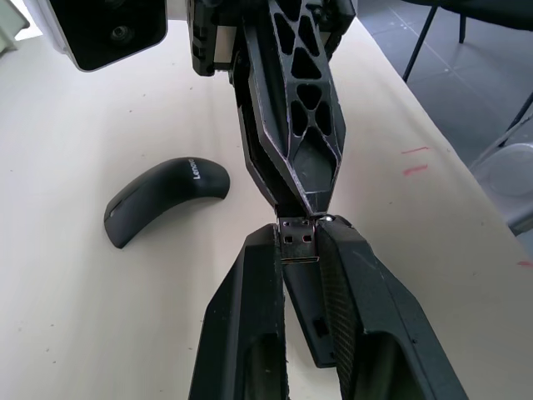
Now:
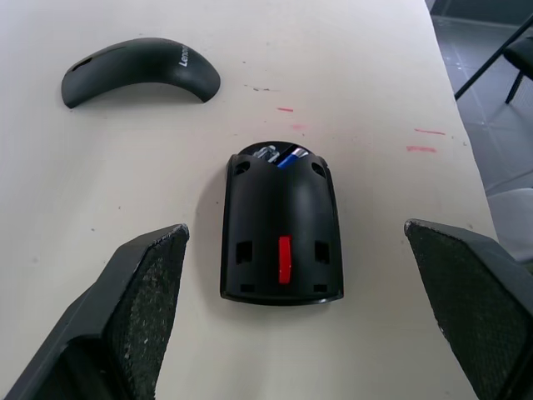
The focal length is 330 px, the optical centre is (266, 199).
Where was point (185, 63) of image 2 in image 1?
[198, 176]
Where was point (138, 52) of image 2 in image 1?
[158, 182]
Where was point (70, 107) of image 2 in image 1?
[120, 248]
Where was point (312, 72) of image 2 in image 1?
hidden
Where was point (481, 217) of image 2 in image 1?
[486, 212]
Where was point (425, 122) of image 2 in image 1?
[407, 142]
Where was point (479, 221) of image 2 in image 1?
[486, 217]
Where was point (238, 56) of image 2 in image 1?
[231, 143]
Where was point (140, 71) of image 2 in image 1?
[166, 198]
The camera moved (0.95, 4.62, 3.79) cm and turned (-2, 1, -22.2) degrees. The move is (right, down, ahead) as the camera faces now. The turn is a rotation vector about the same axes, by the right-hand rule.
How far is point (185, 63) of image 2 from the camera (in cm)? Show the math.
Same point in image 1: (198, 176)
Lens distortion: small
Corrected for the turn = (198, 176) rotated by (2, -1, 22.2) degrees = (208, 139)
Shift in y = 139 - 63 = 76 px
Pixels from centre = 139 - 199 = -60 px
Depth = (focal length × move down - pixels from centre × move ahead) / shift = (330 × 4.62 - (-60) × 3.79) / 76 = (1524.6 - (-227.4)) / 76 = 1752 / 76 = 23.1 cm
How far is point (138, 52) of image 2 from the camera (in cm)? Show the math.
Same point in image 1: (158, 182)
Lens distortion: small
Corrected for the turn = (158, 182) rotated by (2, -1, 22.2) degrees = (168, 129)
Shift in y = 129 - 52 = 77 px
Pixels from centre = 129 - 199 = -70 px
Depth = (focal length × move down - pixels from centre × move ahead) / shift = (330 × 4.62 - (-70) × 3.79) / 77 = (1524.6 - (-265.3)) / 77 = 1789.9 / 77 = 23.2 cm
